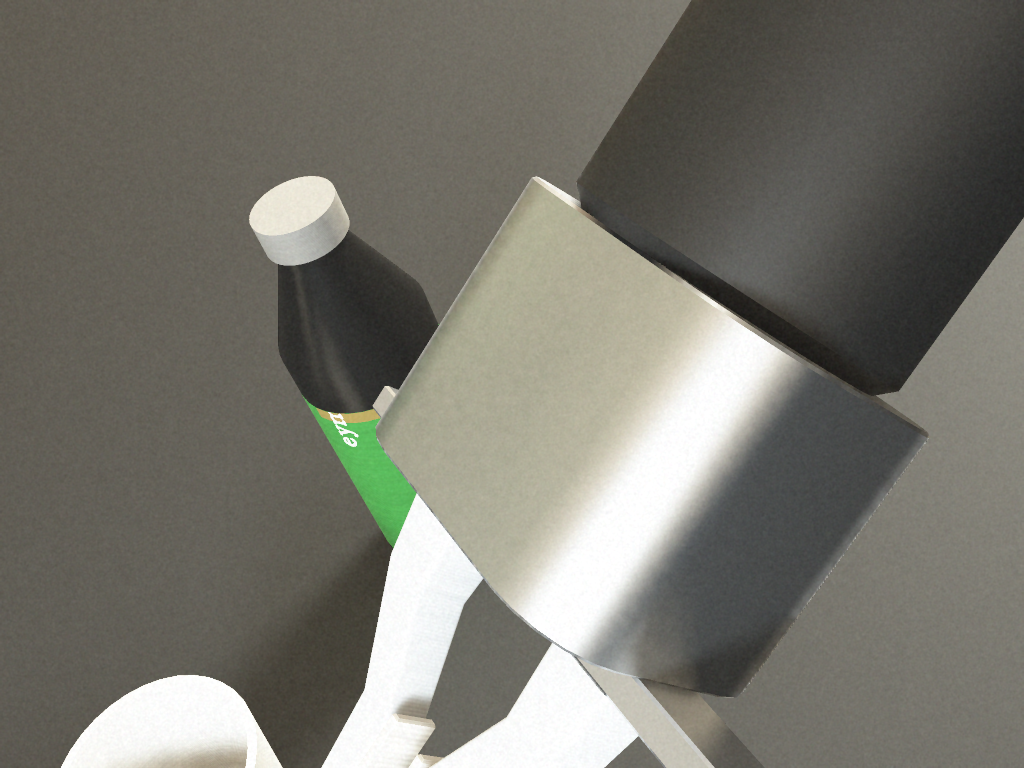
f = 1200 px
Between the point at [375, 455] and the point at [493, 217], the one lying at greater depth is the point at [493, 217].
Between the point at [121, 730] and the point at [508, 455], the one lying at greater depth is the point at [121, 730].
The depth at the point at [718, 664] is 190 millimetres.
The 3D distance between the point at [718, 664] and the point at [508, 455] comes to 47 millimetres.
